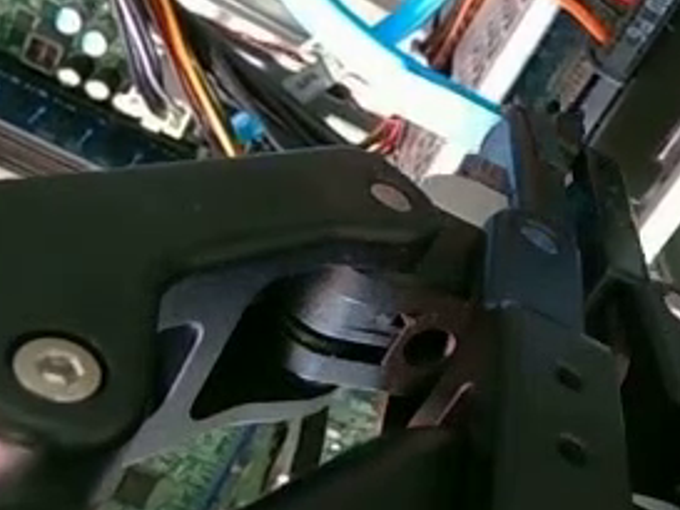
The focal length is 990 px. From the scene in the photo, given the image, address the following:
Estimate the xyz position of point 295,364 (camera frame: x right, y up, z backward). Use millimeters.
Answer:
(-5, -12, -111)

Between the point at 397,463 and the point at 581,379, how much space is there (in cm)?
2.0

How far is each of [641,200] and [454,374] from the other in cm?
9.1

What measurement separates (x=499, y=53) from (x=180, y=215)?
100 mm

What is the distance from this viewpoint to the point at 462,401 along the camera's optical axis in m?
0.094

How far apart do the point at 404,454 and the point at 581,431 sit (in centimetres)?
1.5

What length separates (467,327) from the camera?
0.343 ft

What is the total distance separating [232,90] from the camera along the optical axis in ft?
0.874

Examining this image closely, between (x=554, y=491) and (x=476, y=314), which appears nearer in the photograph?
(x=554, y=491)

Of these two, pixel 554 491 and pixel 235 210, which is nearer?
pixel 554 491

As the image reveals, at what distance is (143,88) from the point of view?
0.278 m

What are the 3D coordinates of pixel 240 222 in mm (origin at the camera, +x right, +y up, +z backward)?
(-9, 3, -99)

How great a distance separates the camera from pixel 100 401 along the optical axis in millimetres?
75

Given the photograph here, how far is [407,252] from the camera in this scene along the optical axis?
11.0 cm

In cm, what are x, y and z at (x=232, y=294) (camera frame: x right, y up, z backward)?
(-1.0, -0.4, -9.8)

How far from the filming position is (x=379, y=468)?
0.269 ft

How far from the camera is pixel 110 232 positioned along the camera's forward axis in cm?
9.1

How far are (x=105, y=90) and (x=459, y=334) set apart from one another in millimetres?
237

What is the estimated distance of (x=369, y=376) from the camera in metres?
0.112

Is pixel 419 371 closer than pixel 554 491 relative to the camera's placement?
No

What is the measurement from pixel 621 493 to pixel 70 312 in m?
0.046
